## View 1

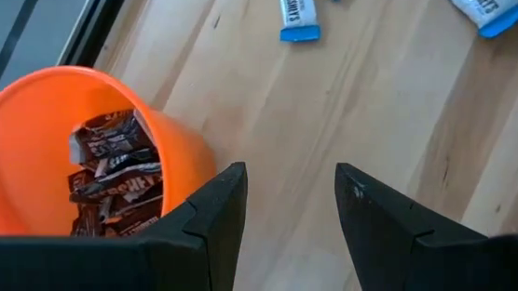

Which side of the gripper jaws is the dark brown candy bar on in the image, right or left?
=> Left.
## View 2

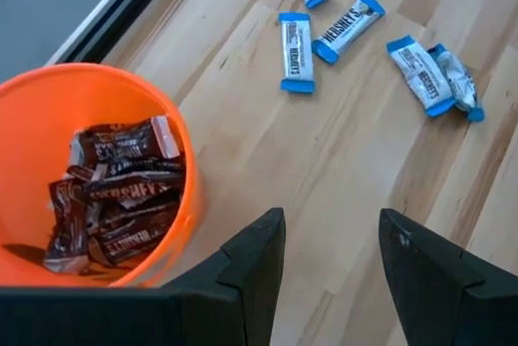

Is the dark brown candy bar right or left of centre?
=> Left.
